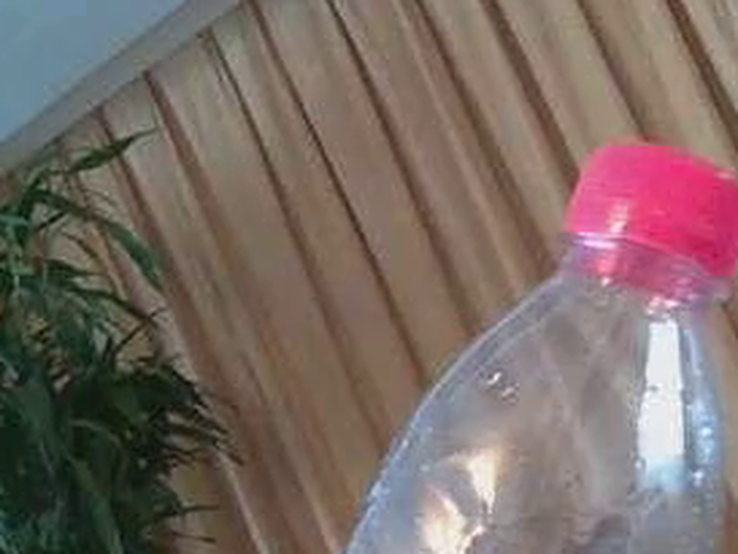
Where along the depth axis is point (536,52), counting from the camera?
2.39 meters.

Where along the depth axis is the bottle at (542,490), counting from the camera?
0.16 meters.

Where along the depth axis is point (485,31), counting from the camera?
2.45 meters.

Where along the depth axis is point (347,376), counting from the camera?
2.61 meters.

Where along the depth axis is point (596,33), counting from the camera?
2.33 meters.

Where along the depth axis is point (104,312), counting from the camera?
2.41 meters.

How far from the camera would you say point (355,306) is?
It's roughly 2.60 meters from the lens.

